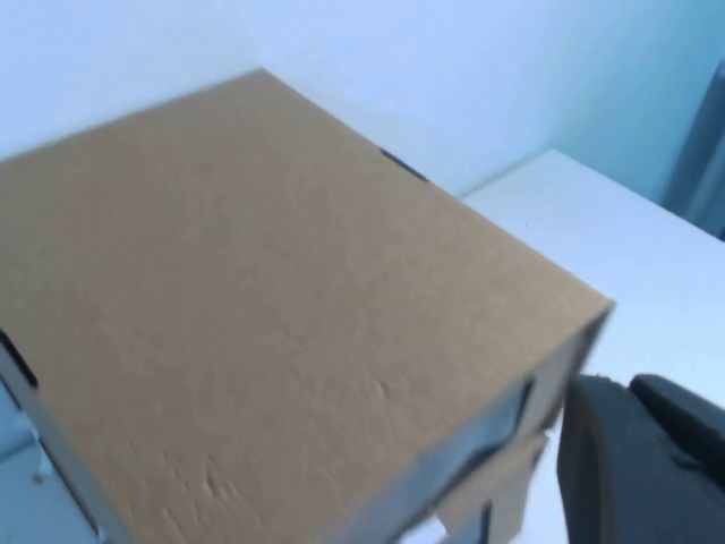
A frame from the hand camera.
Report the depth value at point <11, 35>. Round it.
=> 46 centimeters
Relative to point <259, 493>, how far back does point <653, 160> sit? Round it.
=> 97 centimeters
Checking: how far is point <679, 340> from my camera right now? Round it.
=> 77 centimeters
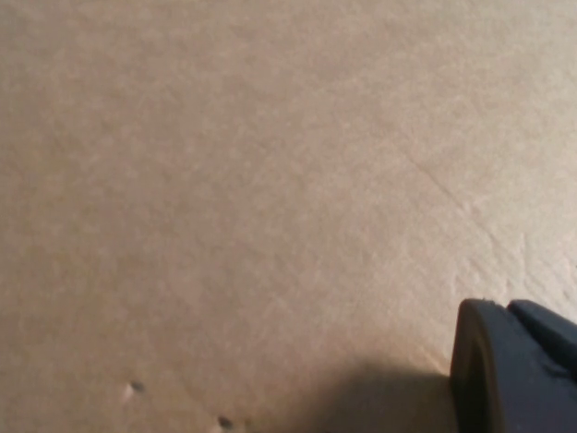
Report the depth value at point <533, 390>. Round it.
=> 8 centimeters
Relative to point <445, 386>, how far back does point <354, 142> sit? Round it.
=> 3 centimeters
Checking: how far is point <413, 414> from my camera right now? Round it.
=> 11 centimeters
